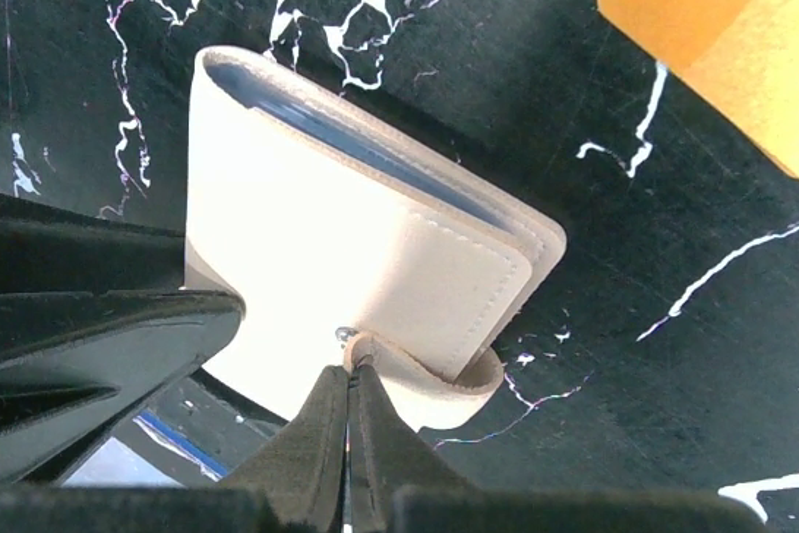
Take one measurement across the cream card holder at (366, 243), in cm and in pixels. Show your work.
Actual size: about 8.0 cm
Edge pixels: (189, 190), (496, 358)
Apparent size = sqrt((496 - 189)^2 + (358 - 190)^2) = 350 px
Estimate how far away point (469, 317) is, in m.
0.130
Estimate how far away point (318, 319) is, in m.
0.153
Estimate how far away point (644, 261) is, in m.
0.116
